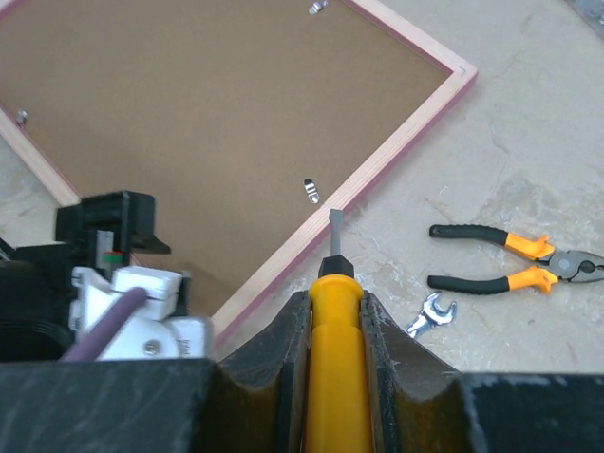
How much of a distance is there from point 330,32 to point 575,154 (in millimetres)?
249

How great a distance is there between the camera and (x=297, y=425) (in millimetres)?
83

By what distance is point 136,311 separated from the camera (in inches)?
6.25

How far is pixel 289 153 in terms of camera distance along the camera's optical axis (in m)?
0.36

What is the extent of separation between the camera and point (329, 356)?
0.10 m

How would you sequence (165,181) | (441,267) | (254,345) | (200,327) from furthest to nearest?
(165,181) > (441,267) > (200,327) > (254,345)

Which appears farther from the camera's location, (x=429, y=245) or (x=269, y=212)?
(x=269, y=212)

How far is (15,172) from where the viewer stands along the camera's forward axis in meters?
0.42

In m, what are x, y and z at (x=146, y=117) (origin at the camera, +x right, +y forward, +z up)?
(-0.143, 0.400, 0.102)

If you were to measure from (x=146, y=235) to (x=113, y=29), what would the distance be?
32.5 centimetres

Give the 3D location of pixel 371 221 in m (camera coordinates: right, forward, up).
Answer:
(0.059, 0.342, 0.004)

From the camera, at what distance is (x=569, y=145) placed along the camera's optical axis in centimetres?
32.7

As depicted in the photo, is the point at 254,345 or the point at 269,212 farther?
the point at 269,212

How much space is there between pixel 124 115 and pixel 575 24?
16.91 inches

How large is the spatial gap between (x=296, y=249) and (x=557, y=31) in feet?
1.02

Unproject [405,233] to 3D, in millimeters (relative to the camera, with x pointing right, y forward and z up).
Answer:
(86, 334, -6)

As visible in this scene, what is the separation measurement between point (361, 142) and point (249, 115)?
0.11 metres

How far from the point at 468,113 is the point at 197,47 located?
26.7 cm

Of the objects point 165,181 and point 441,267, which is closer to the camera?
point 441,267

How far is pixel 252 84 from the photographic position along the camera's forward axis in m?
0.39

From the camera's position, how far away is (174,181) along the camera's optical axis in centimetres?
37.6

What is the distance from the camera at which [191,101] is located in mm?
396

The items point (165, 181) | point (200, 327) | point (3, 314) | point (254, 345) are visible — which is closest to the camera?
point (254, 345)
